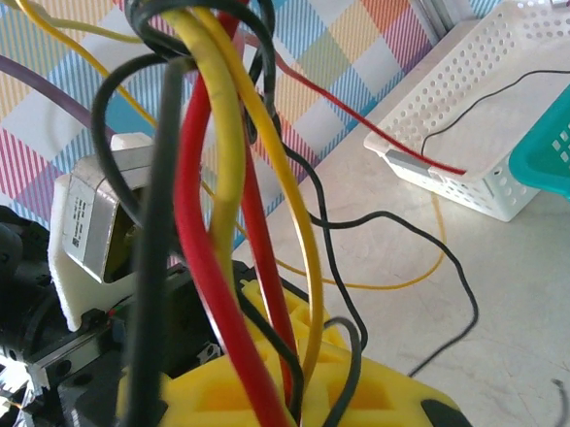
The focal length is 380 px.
As seen in the photo, which lies farther from the camera: the spot at pixel (455, 309) or the spot at pixel (33, 181)?
Answer: The spot at pixel (33, 181).
Which of the spot at pixel (293, 71) or the spot at pixel (420, 221) is the shorter distance from the camera?
Answer: The spot at pixel (420, 221).
how far between the spot at pixel (455, 309) and the spot at pixel (453, 411)
Answer: 349 mm.
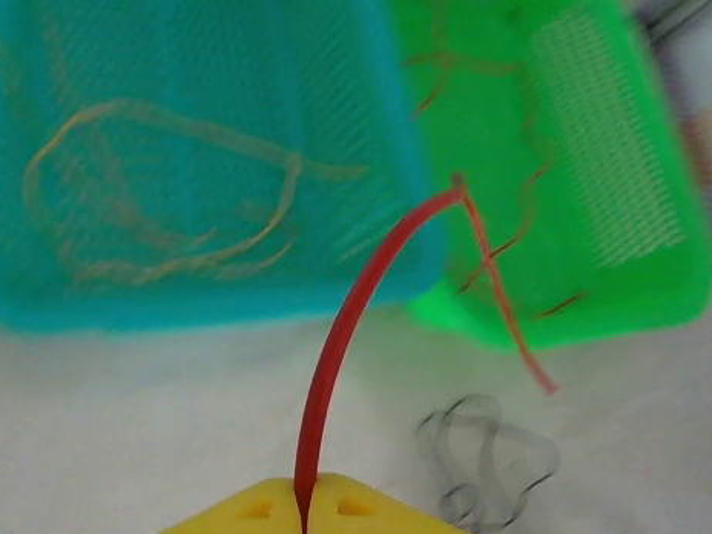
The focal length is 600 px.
As seen in the photo, which lies farther from the camera: the spot at pixel (625, 379) or the spot at pixel (180, 355)?
Answer: The spot at pixel (625, 379).
Which of the spot at pixel (413, 200) or the spot at pixel (333, 152) is the shorter distance from the camera?
Answer: The spot at pixel (413, 200).
how far between the spot at pixel (295, 490) and the spot at pixel (376, 109)
Answer: 349 mm.
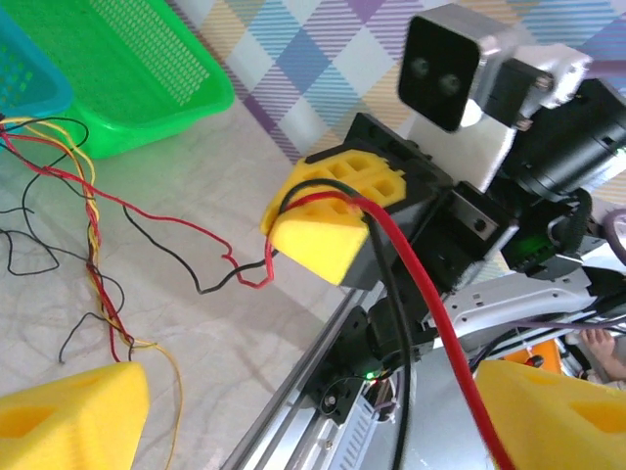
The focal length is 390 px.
As seen in the photo, which lies farther from the camera: the spot at pixel (382, 80) or the spot at pixel (495, 284)?
Answer: The spot at pixel (382, 80).
Which of the spot at pixel (365, 432) or the spot at pixel (385, 179) is the shorter distance from the camera?
Answer: The spot at pixel (385, 179).
how far between the spot at pixel (473, 205) and the spot at pixel (369, 404)
Answer: 452 mm.
